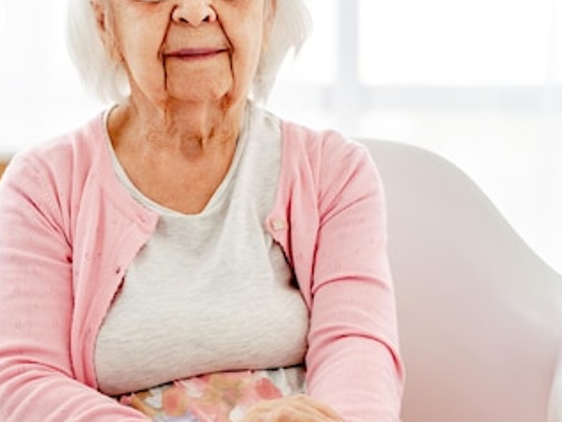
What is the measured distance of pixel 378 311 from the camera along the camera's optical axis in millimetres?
1762

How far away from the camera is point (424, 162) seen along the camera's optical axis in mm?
2109

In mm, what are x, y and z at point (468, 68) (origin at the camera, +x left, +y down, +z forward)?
(-354, -269, 2711)

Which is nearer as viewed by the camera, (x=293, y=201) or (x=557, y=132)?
(x=293, y=201)

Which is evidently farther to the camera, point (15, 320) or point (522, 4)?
point (522, 4)

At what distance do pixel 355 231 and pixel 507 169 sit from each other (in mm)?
1012

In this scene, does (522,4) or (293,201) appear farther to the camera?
(522,4)

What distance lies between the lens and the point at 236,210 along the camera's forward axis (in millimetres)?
1773

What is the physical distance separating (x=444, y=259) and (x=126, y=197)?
0.52 m

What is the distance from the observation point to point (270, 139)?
1.87m

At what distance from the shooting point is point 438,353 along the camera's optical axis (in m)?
2.03

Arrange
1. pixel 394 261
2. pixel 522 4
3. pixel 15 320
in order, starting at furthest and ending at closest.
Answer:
pixel 522 4 > pixel 394 261 > pixel 15 320

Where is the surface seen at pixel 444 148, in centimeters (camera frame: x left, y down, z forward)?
(-31, -12, 274)

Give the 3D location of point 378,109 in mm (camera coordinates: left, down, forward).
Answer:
(-185, -194, 2731)

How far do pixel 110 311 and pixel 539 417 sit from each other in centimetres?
60

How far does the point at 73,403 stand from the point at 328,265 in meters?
0.37

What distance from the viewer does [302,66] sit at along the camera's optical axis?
106 inches

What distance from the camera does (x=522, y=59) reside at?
271 cm

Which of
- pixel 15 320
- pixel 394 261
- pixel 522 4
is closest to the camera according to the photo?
pixel 15 320

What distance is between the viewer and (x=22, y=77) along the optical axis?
8.69 feet

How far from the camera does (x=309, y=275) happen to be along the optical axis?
179 centimetres

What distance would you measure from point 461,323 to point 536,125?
0.80m

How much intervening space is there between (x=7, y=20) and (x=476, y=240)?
1.06 m
